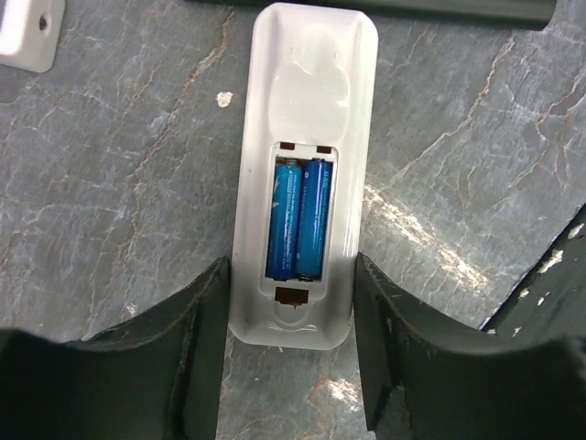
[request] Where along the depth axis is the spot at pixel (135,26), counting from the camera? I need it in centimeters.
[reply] 15.1cm
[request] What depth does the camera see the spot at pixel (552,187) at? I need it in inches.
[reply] 6.1in
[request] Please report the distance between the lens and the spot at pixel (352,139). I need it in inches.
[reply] 5.3in
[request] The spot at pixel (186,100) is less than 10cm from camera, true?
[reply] no
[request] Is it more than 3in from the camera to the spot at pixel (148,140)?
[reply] yes
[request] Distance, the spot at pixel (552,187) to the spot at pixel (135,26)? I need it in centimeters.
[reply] 19.3cm
